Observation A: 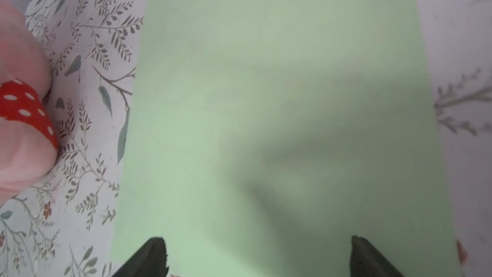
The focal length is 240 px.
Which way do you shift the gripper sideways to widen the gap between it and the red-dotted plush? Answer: right
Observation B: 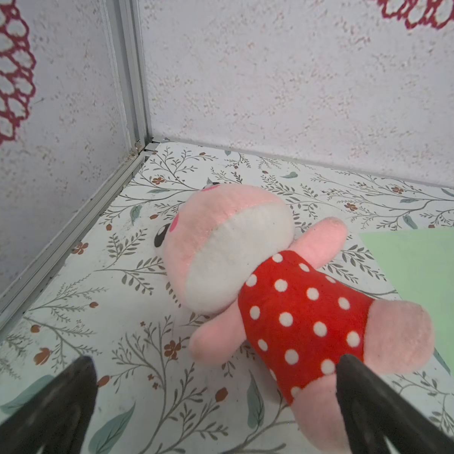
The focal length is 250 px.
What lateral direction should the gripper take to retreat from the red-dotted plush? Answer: left
